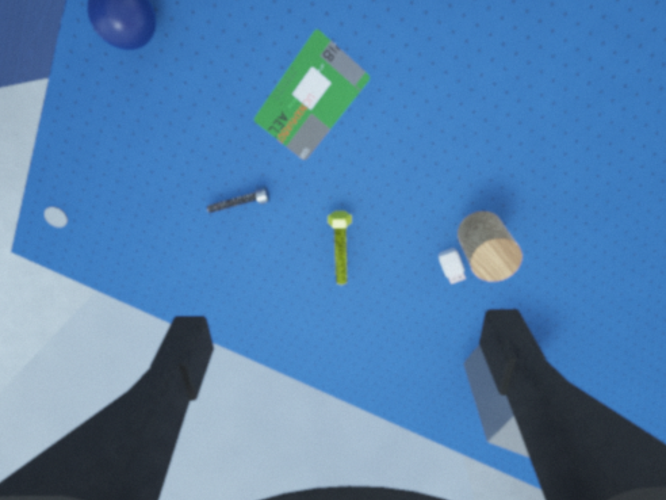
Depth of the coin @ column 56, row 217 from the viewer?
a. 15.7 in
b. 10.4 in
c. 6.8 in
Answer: a.
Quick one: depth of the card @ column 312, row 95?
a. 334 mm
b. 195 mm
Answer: a.
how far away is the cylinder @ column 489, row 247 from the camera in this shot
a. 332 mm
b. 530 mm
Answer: a.
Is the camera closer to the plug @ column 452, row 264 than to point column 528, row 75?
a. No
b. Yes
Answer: a.
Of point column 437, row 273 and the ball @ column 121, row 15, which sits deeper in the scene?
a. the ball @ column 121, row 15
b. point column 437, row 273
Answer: b.
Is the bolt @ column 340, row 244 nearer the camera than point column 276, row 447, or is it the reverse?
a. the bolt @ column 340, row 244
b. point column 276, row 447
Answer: a.
